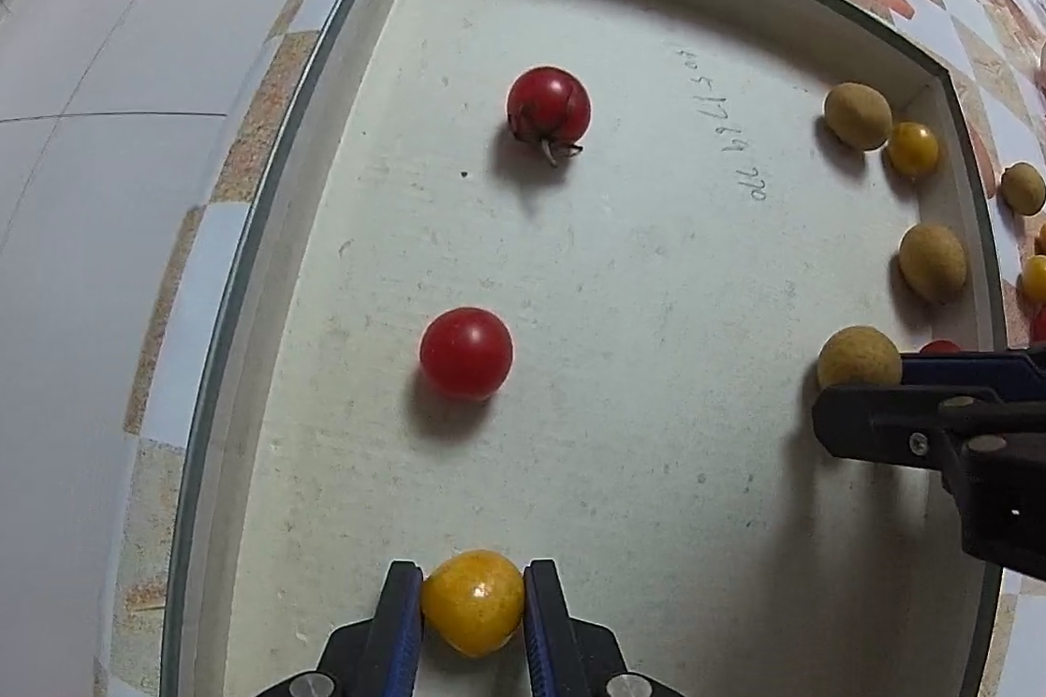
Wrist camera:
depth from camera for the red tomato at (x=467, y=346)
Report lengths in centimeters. 11.7 centimeters
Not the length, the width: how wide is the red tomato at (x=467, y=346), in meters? 0.020 meters
